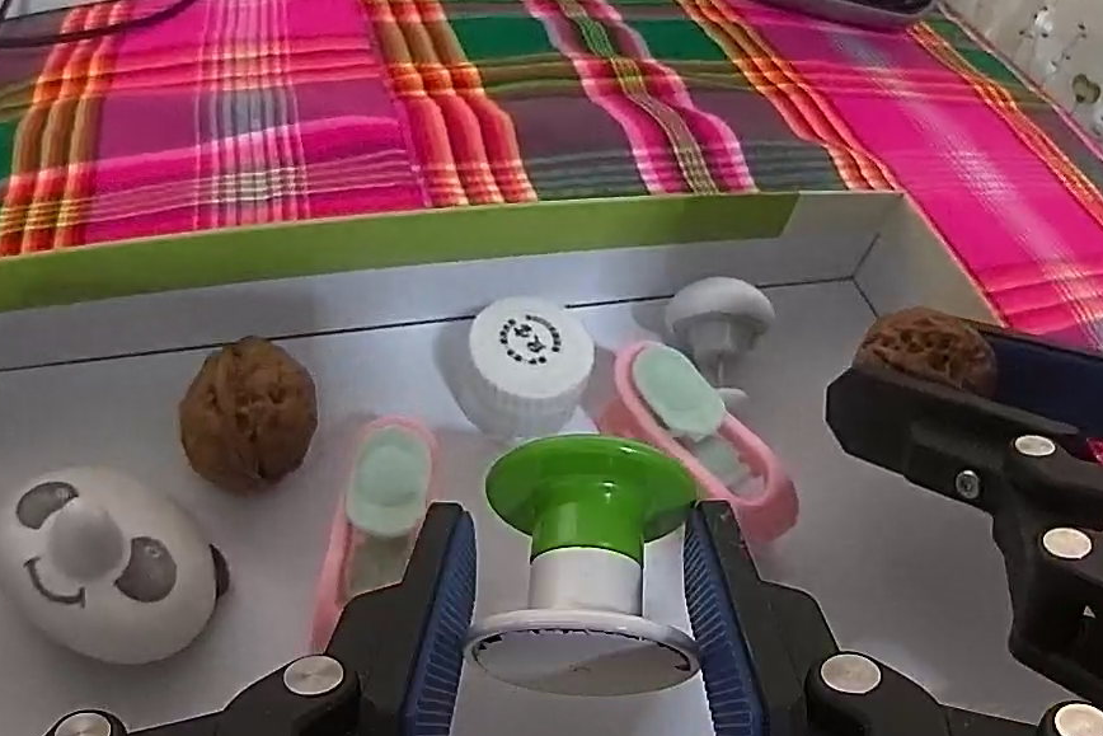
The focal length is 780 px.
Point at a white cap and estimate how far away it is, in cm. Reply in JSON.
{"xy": [525, 375], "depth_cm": 15.6}
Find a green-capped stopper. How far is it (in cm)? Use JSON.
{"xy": [567, 491], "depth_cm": 11.3}
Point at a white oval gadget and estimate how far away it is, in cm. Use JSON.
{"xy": [102, 559], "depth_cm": 10.9}
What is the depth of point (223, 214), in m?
0.195
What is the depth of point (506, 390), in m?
0.153
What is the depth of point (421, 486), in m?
0.134
